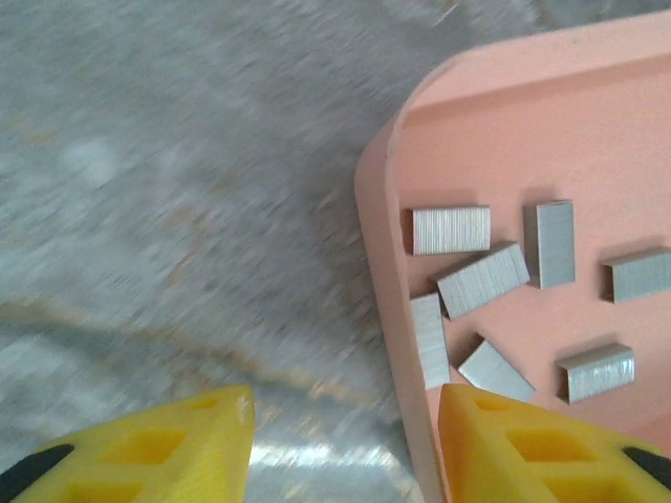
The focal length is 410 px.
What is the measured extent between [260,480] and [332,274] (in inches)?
2.44

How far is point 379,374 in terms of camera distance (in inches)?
4.68

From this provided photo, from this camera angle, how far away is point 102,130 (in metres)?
0.094

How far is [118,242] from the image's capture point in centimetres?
9.8

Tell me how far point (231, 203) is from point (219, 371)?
0.145 feet

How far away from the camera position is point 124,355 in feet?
0.334

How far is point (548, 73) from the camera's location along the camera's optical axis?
0.110 metres

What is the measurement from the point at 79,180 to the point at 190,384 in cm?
5.7

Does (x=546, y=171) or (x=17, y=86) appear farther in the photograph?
(x=546, y=171)

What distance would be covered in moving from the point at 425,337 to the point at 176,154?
7.9 centimetres

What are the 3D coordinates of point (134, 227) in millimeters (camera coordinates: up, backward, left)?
(6, -99, 50)

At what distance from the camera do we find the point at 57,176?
9.3 centimetres

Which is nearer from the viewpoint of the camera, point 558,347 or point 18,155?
point 18,155

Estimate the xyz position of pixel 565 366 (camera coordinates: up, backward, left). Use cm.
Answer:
(-3.5, -12.4, -6.8)

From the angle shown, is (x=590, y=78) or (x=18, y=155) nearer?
(x=18, y=155)

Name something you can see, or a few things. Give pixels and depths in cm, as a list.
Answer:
- salmon-pink tray (493, 137): 11.0 cm

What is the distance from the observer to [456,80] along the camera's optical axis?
0.330 feet

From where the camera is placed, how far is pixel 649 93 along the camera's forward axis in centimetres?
12.1
